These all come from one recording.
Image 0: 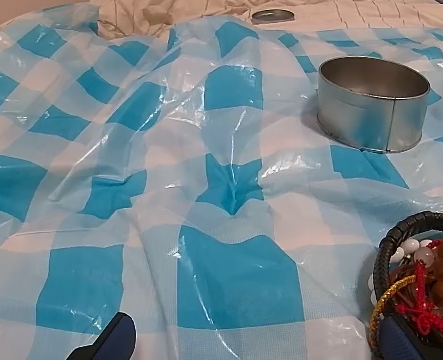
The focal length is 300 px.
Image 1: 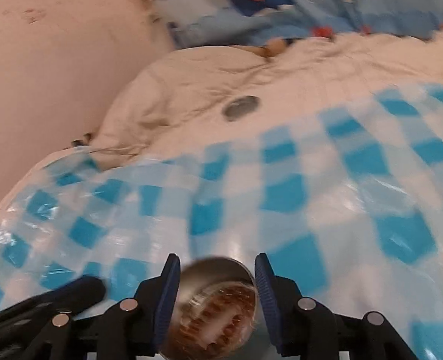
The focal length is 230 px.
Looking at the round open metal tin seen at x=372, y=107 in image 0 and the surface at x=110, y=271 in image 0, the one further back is the round open metal tin seen at x=372, y=107 in image 0.
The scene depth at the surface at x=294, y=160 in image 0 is twenty-three centimetres.
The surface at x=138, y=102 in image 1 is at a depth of seventy-two centimetres.
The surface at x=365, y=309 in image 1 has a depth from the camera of twelve centimetres.
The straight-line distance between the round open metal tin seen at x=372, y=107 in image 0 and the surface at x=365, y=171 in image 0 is five centimetres.
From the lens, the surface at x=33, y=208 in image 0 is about twenty-three centimetres away.
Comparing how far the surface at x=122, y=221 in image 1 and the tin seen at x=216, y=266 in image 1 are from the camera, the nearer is the tin seen at x=216, y=266 in image 1.
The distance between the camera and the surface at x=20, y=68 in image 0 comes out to twenty-nine centimetres.
